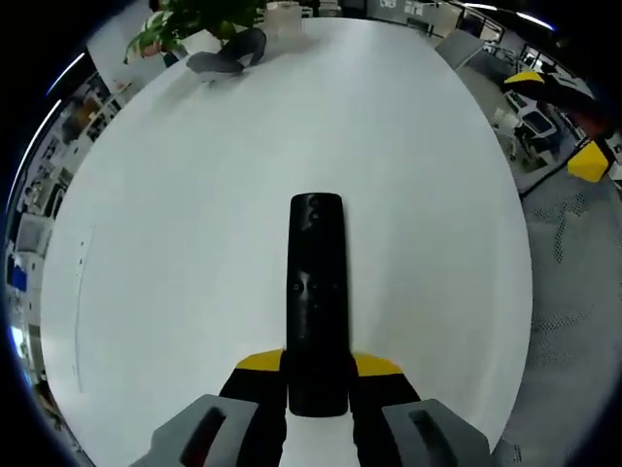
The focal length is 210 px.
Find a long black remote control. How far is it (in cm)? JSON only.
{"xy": [318, 359], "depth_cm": 10.2}
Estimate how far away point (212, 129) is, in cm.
19.8
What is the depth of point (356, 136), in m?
0.18
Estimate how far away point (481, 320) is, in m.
0.12
